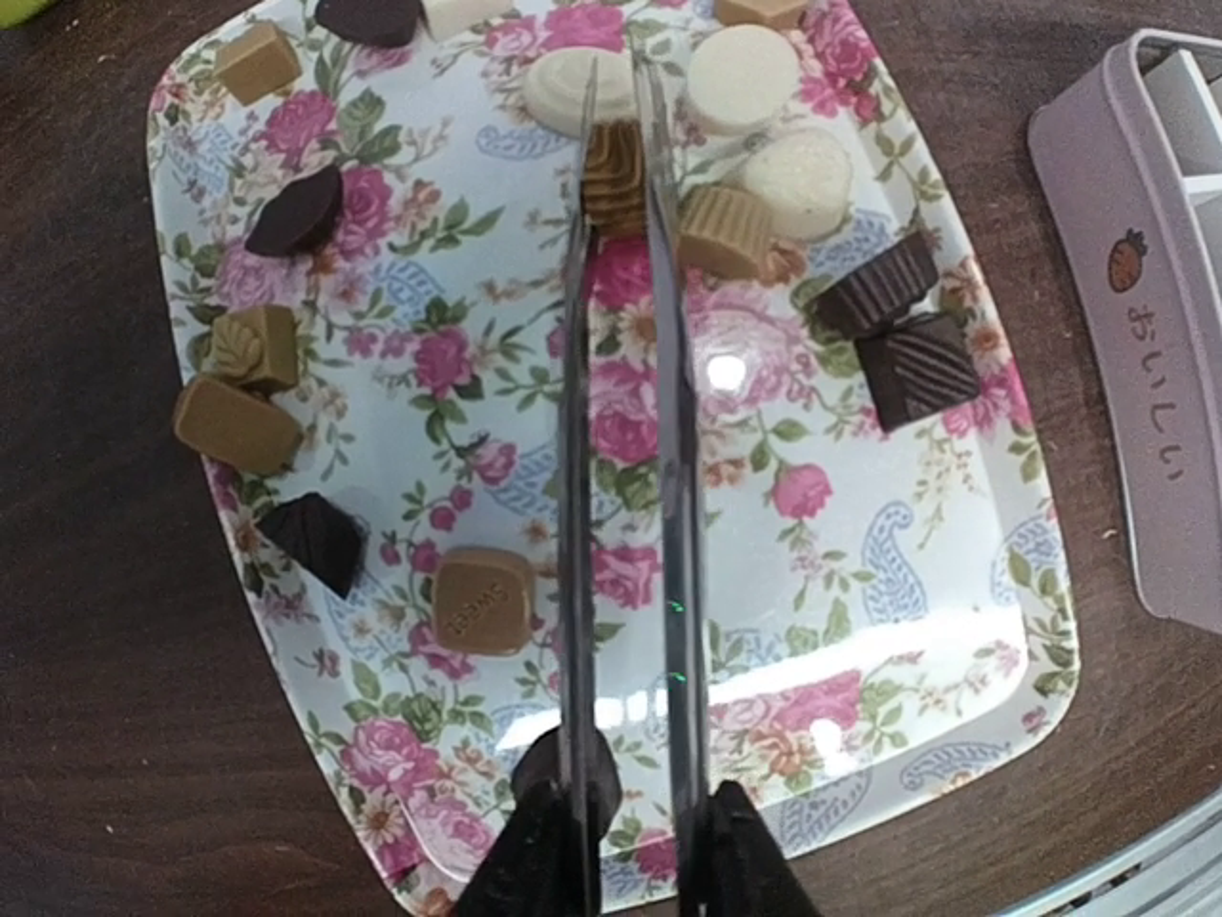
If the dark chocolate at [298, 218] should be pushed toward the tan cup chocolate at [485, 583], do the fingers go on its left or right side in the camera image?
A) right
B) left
B)
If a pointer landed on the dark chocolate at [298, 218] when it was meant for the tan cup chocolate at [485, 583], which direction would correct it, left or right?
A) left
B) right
B)
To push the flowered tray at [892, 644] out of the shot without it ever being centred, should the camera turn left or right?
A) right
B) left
B)
